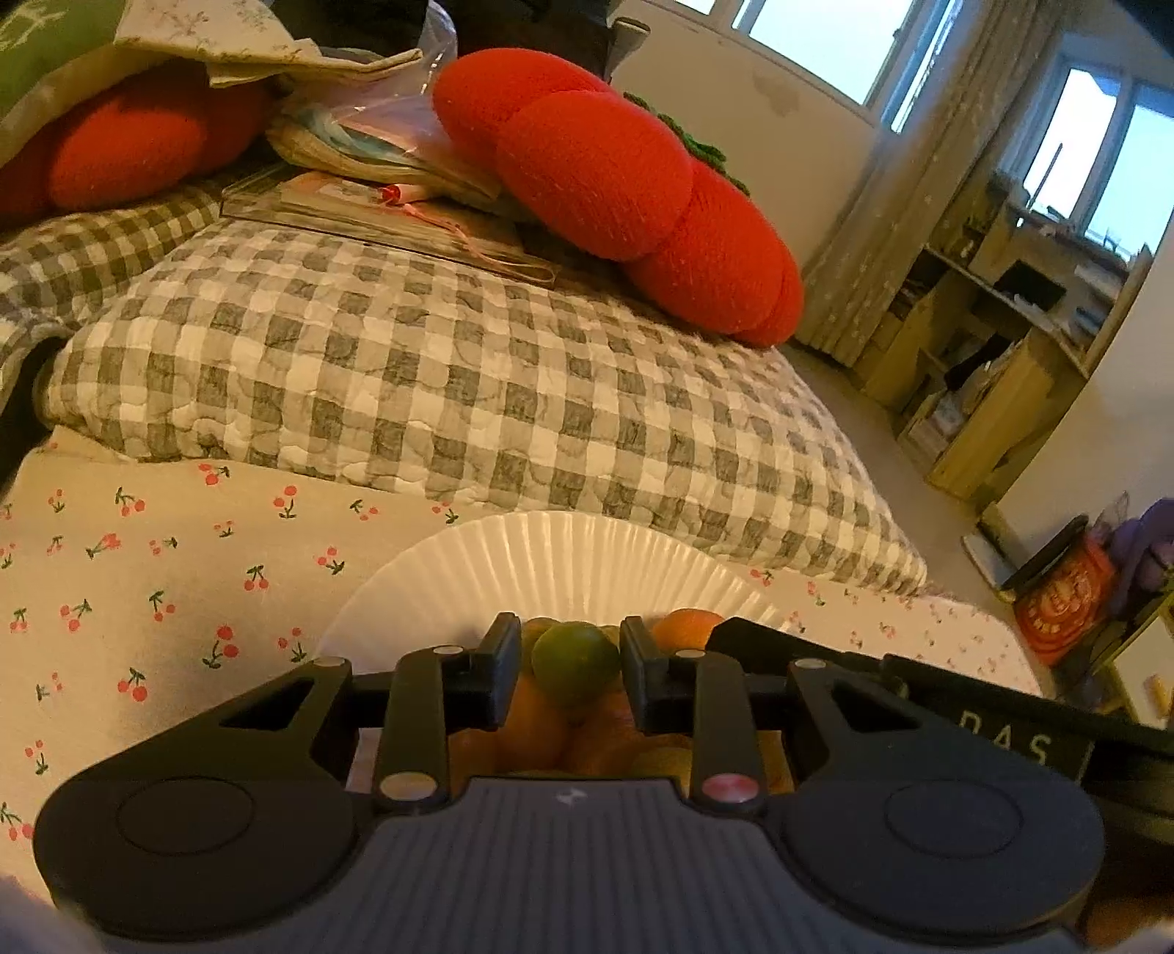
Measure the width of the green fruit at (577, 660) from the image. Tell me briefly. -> Looks like 2.7 cm.
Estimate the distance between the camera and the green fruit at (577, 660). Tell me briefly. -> I'd say 16.6 cm.
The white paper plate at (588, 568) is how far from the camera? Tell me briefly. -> I'd estimate 22.4 cm.
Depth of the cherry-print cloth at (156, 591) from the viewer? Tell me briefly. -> Maybe 17.3 cm.
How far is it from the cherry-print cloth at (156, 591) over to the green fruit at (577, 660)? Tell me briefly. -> 17.0 cm or so.
